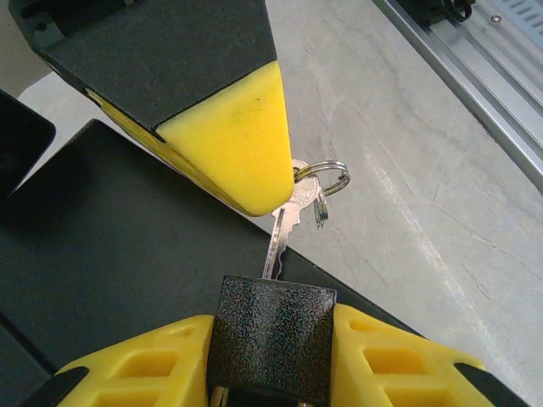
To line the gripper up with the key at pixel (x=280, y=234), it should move 0.4 cm to the right and 1.7 cm up.
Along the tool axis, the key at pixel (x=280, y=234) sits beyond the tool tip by 2.3 cm.
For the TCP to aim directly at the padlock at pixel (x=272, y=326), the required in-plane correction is 0.1 cm to the right and 0.8 cm up.
